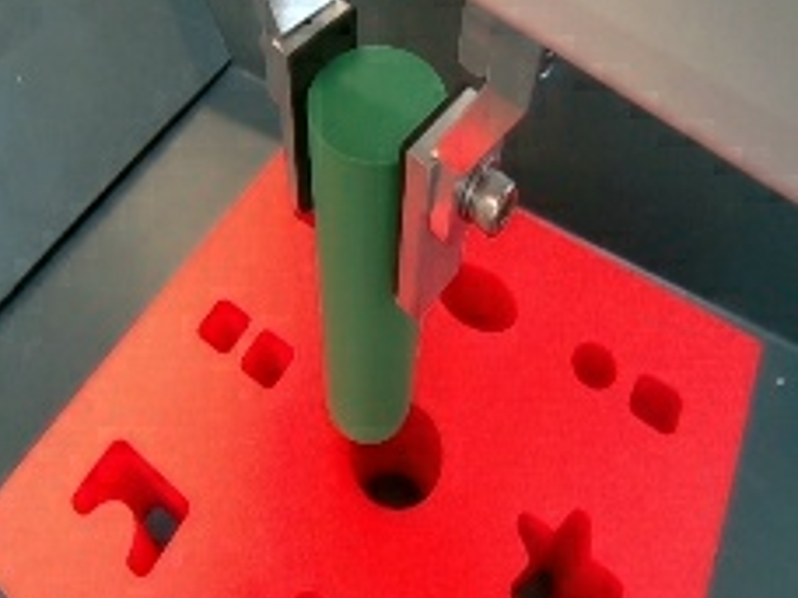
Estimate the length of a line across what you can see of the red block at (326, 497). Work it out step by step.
Physical size ≈ 24.8 cm
Opposite edges: (44, 438), (708, 578)
Size in pixels = sqrt((708 - 44)^2 + (578 - 438)^2) = 679 px
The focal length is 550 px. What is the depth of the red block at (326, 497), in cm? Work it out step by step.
Distance from the camera = focal length * physical size / size in pixels = 550 * 24.8 / 679 = 20.1 cm
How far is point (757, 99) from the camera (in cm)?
6.0
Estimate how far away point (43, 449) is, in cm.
21.5
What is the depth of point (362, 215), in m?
0.12
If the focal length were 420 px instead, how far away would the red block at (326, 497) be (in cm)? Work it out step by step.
Distance from the camera = focal length * physical size / size in pixels = 420 * 24.8 / 679 = 15.3 cm
